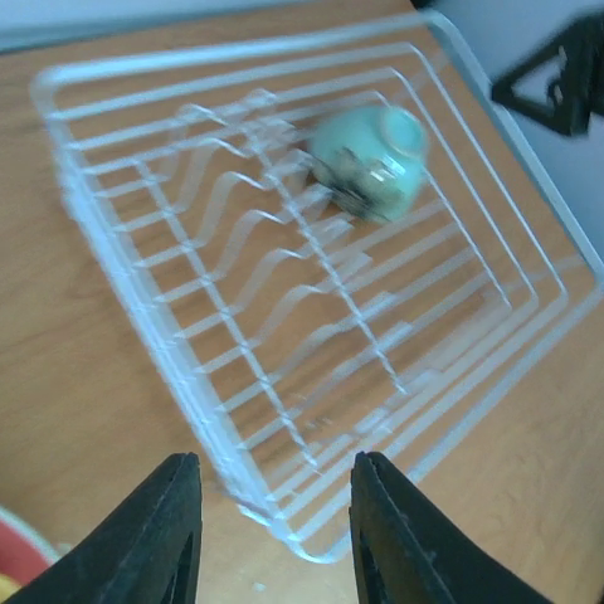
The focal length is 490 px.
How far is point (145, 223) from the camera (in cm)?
38.9
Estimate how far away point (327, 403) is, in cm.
41.6
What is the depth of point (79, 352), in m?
0.341
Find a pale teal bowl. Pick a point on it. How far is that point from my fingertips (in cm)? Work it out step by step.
Where the fingertips would meet: pixel (274, 483), depth ≈ 9.5 cm
Pale teal bowl: pixel (368, 150), depth ≈ 42.5 cm
Ahead = object depth - fingertip depth = 42.5 - 9.5 = 33.0 cm
Right of the fingertips ≈ 8.5 cm
Down from the fingertips ≈ -16.7 cm
Total distance = sqrt(ahead^2 + right^2 + down^2) = sqrt(33.0^2 + 8.5^2 + (-16.7)^2) = 37.9 cm
